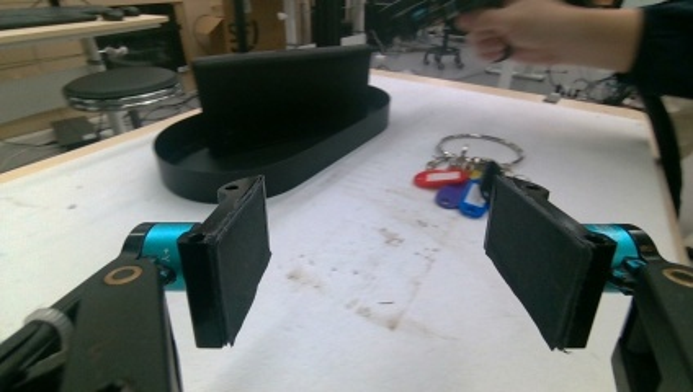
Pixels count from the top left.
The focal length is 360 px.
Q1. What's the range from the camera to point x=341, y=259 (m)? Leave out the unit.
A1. 0.240

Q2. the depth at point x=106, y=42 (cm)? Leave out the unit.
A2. 181.0

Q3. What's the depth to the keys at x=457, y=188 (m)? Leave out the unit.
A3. 0.303

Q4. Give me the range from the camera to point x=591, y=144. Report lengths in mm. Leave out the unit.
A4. 398

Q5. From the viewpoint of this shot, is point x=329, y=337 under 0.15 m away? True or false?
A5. false

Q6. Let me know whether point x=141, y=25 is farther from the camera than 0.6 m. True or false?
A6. true

